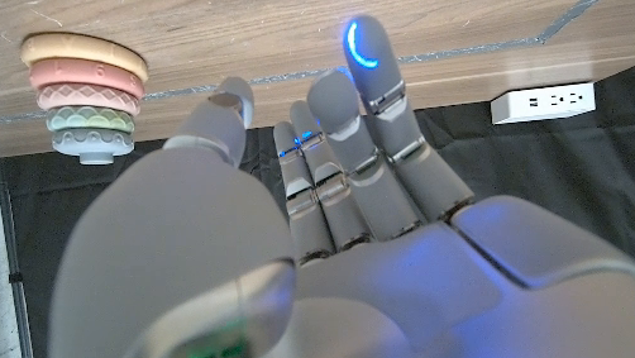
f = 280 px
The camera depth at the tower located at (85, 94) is 24.3 centimetres.
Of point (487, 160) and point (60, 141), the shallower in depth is point (60, 141).
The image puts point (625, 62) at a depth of 40.0 centimetres.
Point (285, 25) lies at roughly 24.7 centimetres from the camera.
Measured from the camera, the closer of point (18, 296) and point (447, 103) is point (447, 103).
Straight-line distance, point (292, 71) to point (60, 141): 23.4 centimetres.
